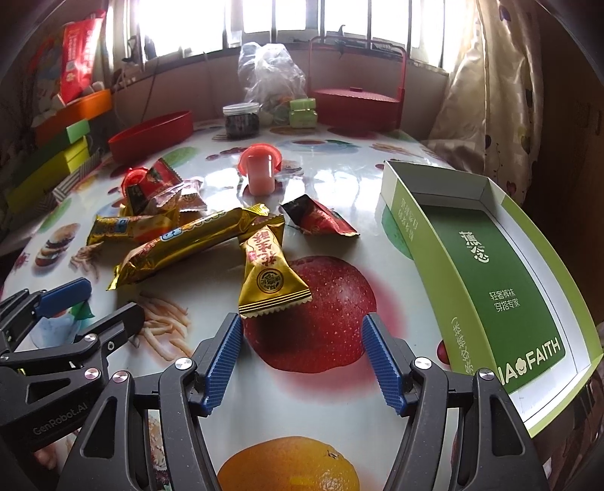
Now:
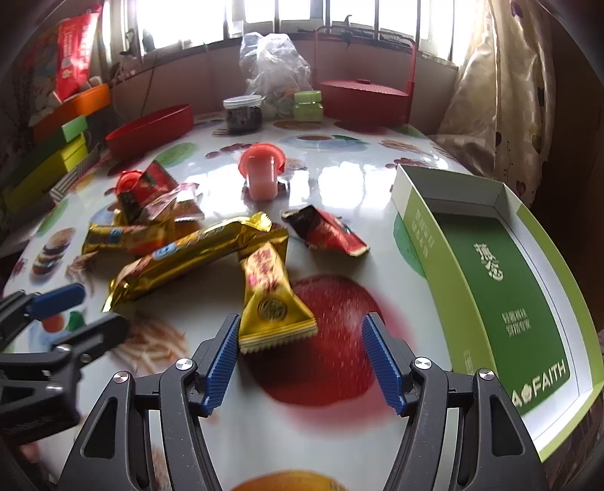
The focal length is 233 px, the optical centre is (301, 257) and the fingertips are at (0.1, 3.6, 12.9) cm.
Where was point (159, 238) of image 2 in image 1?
[164, 225]
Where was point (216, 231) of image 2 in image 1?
[219, 216]
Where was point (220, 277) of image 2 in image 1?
[221, 261]
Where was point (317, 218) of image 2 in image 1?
[310, 205]
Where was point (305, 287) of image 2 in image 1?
[300, 266]
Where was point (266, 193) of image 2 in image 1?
[264, 188]
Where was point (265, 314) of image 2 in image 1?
[263, 284]
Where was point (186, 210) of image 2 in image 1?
[190, 203]
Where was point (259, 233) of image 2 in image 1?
[258, 219]
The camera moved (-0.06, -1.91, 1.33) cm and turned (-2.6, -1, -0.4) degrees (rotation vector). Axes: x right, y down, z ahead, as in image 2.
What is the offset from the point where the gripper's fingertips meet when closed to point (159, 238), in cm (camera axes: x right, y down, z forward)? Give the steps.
In image 1: (164, 225)
Lens distortion: too large to triangulate
Estimated depth: about 15.2 cm
Right of the camera: about -10.7 cm
Down from the camera: about -1.4 cm
From the fingertips = (right, down, depth) - fingertips = (-10.7, -1.4, 15.2) - (0.1, 3.6, 12.9) = (-10.8, -5.0, 2.3) cm
Between the fingers? no
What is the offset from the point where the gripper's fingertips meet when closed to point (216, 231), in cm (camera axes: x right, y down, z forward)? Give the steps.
In image 1: (219, 216)
Lens distortion: small
Without the rotation = (219, 216) rotated by (2.6, 1, 0.4) degrees = (223, 205)
Parallax in y = 205 - 231 = -26 px
Pixels from centre = 205 - 257 = -52 px
Depth = (focal length * move down - pixels from centre * move ahead) / parallax = (233 * (-1.91) - (-52) * 1.33) / (-26) = (-445.03 - (-69.16)) / (-26) = -375.87 / (-26) = 14.5 cm
Right of the camera: about -5.5 cm
Down from the camera: about -1.7 cm
From the fingertips = (right, down, depth) - fingertips = (-5.5, -1.7, 14.5) - (0.1, 3.6, 12.9) = (-5.6, -5.3, 1.6) cm
Between the fingers? no
